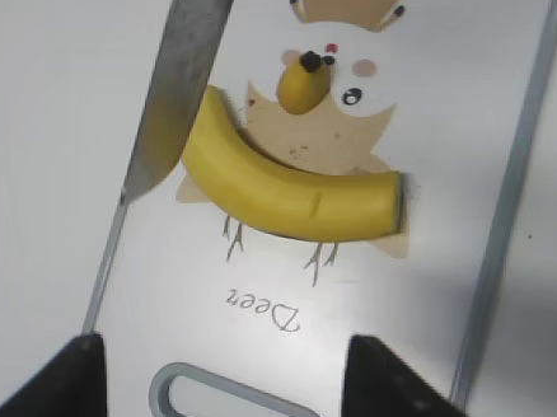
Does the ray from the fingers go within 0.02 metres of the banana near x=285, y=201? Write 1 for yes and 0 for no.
0
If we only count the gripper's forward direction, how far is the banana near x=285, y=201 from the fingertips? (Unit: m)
0.199 metres
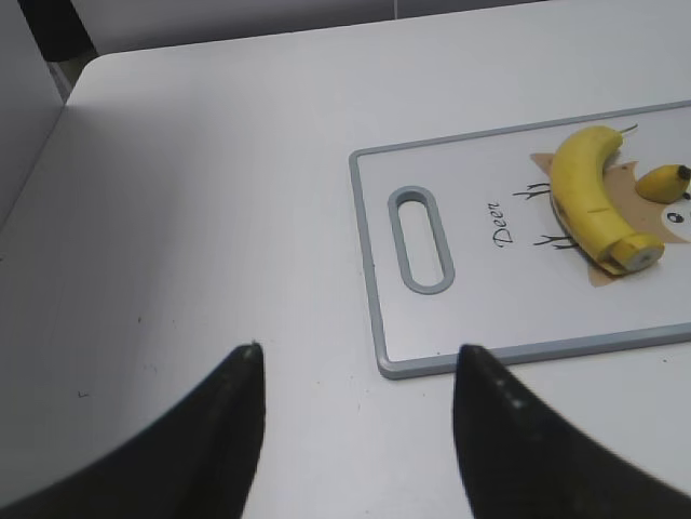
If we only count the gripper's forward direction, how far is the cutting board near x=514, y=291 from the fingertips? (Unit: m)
0.243 metres
